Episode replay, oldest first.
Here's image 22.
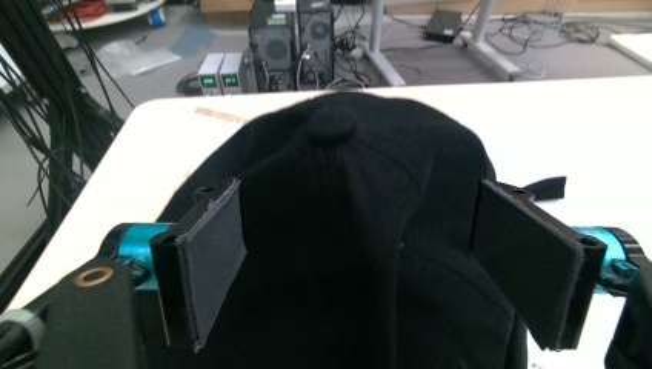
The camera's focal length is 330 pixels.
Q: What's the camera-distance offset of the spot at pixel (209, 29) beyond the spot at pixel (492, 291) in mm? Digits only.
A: 2045
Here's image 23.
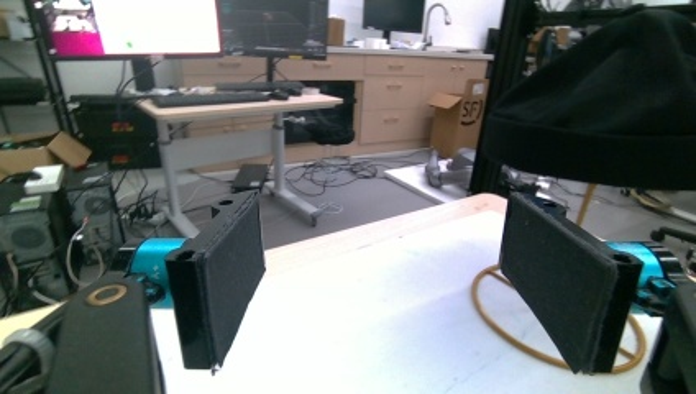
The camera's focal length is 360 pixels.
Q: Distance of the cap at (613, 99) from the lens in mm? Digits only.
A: 235
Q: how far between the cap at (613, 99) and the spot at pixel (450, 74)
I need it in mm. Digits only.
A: 3211
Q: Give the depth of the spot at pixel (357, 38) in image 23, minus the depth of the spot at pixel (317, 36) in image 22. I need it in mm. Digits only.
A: 1599
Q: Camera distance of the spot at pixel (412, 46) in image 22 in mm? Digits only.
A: 1929
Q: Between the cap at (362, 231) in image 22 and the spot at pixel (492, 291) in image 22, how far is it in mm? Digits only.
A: 64
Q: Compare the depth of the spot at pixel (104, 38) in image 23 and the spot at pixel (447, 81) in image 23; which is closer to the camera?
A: spot at pixel (104, 38) in image 23
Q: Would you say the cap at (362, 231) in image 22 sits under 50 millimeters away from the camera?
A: No
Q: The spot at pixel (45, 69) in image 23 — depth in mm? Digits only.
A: 2121
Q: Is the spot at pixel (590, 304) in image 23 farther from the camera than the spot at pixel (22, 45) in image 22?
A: No
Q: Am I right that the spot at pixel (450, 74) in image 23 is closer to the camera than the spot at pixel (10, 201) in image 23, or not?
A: No
